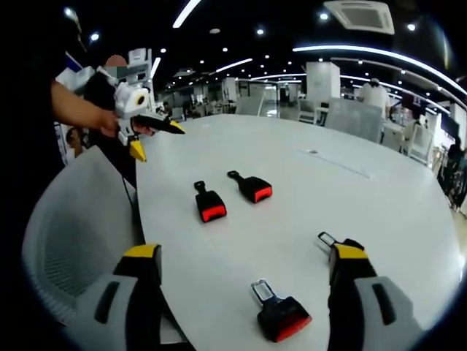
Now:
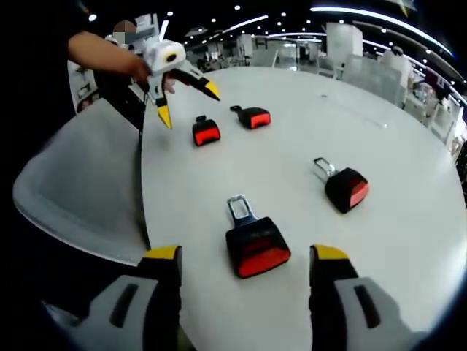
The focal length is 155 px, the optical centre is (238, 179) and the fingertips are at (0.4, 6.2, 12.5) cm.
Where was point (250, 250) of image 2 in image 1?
[281, 326]
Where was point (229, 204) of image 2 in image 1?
[253, 288]
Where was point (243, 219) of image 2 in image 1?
[268, 300]
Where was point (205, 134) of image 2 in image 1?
[212, 212]
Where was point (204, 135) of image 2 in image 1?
[211, 212]
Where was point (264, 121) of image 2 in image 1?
[267, 194]
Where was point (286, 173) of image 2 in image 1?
[295, 250]
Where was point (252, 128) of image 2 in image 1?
[256, 202]
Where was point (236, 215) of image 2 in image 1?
[262, 297]
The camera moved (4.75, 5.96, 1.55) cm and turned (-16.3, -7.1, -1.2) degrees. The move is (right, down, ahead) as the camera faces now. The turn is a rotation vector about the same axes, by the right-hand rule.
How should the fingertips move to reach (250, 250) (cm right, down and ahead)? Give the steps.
In image 1: (281, 326)
Lens distortion: too large to triangulate
Estimated depth ≈ 11.6 cm
Right of the camera ≈ 0.9 cm
Down from the camera ≈ 5.7 cm
Offset = (right, down, depth) − fingertips = (0.9, 5.7, 11.6) − (0.4, 6.2, 12.5) = (0.5, -0.5, -0.9) cm
Between the fingers? yes
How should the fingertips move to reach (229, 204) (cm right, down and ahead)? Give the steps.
In image 1: (253, 288)
Lens distortion: large, but it has little effect on this depth
Corrected for the turn = (253, 288) rotated by (16.3, 7.1, 1.2) degrees = (268, 233)
Disparity in x = 268 − 229 = 39 px
Pixels from centre = 268 − 238 = 30 px
Depth = (focal length × move right − pixels from centre × move ahead) / disparity = (155 × 4.75 − 30 × 1.55) / 39 = (736.25 − 46.5) / 39 = 689.75 / 39 = 17.7 cm
Right of the camera = (x − centre x) × depth / focal length = (229 − 238) × 17.7 / 155 = -1.0 cm
Down from the camera = (y − centre y) × depth / focal length = (204 − 179) × 17.7 / 155 = 2.9 cm
Offset = (right, down, depth) − fingertips = (-1.0, 2.9, 17.7) − (0.4, 6.2, 12.5) = (-1.4, -3.3, 5.2) cm
Between the fingers? no
